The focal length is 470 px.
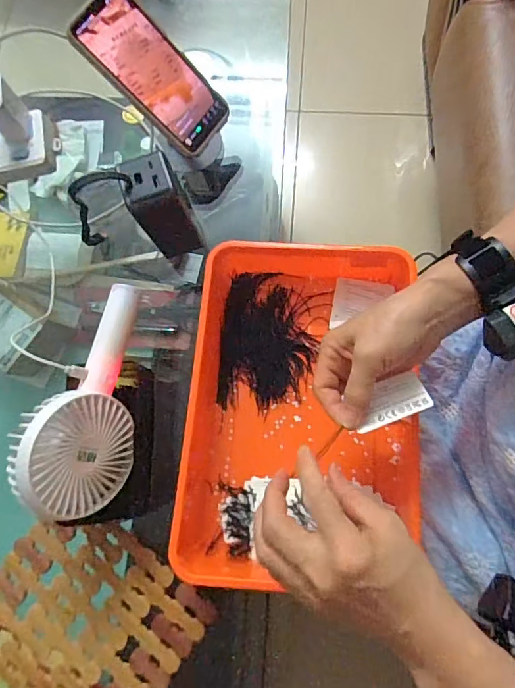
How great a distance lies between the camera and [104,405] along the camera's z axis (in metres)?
0.438

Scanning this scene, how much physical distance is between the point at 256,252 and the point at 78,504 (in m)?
0.276

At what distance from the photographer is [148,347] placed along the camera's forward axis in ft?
2.354

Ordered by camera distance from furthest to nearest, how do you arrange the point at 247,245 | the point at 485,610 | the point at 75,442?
the point at 247,245 > the point at 75,442 > the point at 485,610

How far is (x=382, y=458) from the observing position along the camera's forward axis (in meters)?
0.479

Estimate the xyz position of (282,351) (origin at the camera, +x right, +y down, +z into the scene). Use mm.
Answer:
(29, 7, 511)

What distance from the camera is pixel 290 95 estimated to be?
113.2 centimetres

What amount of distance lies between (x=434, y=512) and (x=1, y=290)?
603 mm

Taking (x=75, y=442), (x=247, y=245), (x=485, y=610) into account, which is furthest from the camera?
(x=247, y=245)

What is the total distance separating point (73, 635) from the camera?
1.606ft

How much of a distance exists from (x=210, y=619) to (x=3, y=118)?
0.579 m

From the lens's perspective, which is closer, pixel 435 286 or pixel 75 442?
pixel 435 286

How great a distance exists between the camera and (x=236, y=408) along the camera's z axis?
510mm

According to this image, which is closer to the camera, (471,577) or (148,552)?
(471,577)

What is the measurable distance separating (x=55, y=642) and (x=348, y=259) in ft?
1.512

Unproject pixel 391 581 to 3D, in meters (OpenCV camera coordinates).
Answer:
(0.078, 0.136, 0.280)

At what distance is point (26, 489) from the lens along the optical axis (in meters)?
0.390

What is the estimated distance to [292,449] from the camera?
49.2cm

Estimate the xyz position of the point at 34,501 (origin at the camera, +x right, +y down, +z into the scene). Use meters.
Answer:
(-0.170, 0.119, 0.394)

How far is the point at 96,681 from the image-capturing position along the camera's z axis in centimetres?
47.5

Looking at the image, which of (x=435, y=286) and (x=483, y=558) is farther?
(x=483, y=558)

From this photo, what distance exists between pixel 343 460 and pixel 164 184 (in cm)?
32.0

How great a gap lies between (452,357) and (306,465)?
244 millimetres
